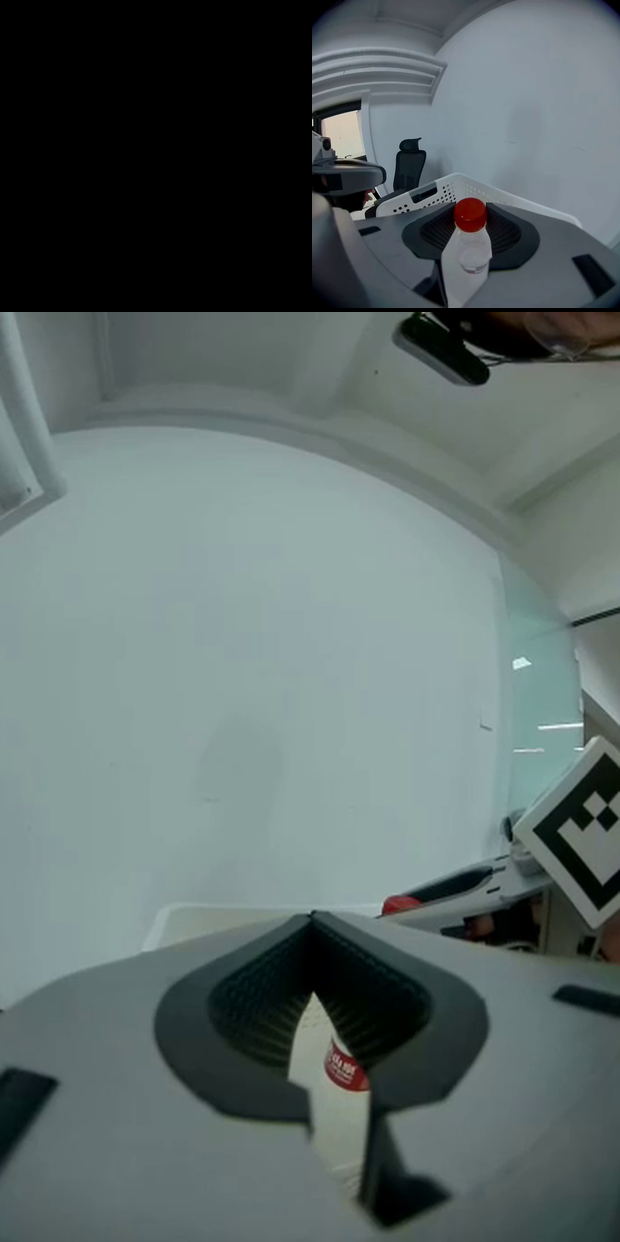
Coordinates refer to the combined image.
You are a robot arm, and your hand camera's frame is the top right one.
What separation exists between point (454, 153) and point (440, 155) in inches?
15.83

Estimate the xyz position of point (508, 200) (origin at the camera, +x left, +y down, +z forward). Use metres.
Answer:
(-0.104, 0.113, 0.194)

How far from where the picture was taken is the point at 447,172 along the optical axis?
54.75 inches

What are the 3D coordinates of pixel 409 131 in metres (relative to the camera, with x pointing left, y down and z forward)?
(0.861, -0.345, 1.265)

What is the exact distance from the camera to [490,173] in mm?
810

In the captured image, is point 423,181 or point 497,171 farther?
point 423,181

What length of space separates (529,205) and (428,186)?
264 millimetres

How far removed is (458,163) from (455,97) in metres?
0.794

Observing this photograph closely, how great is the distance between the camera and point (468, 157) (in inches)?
38.52

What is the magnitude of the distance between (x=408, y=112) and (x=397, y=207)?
143.4cm

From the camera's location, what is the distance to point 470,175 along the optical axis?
1.013 meters

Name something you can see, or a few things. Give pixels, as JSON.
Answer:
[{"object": "clear bottle", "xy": [466, 265]}, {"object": "red cap", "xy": [471, 215]}]

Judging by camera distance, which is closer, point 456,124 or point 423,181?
point 456,124

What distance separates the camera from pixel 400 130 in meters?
1.168

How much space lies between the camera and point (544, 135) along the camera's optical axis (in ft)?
1.461

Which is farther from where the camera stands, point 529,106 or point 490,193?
point 529,106

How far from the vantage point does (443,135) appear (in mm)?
1250

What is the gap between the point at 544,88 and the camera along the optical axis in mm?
370
